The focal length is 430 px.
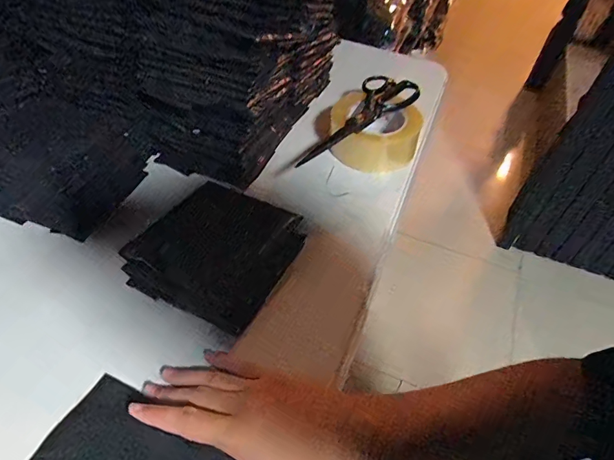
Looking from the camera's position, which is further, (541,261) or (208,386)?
(541,261)

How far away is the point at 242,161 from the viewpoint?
1.797 ft

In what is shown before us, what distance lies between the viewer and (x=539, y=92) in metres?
1.25

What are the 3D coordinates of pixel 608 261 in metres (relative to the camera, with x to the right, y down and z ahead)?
(0.932, 0.097, 1.340)

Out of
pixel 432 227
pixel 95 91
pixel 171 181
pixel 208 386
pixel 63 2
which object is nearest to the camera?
pixel 208 386

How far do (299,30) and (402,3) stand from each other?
618 mm

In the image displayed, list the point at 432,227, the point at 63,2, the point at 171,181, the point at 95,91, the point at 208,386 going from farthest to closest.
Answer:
the point at 432,227 → the point at 171,181 → the point at 95,91 → the point at 63,2 → the point at 208,386

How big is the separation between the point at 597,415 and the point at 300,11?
0.51 meters

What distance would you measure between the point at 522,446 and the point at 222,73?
0.49 meters

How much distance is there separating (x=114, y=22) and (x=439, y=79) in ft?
2.00

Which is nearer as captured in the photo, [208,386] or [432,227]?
[208,386]

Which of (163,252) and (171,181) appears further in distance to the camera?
(171,181)

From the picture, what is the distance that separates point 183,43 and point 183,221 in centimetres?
18.9

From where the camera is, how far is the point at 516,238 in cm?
145.7

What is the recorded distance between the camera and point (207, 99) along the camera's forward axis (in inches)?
19.43

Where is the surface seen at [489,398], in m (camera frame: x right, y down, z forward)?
(0.181, 0.167, 0.429)

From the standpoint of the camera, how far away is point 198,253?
46.3 centimetres

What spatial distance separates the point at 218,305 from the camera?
0.45 meters

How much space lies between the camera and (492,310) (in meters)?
1.48

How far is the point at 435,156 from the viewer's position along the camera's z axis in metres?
1.35

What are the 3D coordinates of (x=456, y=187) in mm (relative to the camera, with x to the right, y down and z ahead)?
(475, -136, 1376)

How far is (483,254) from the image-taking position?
1413mm
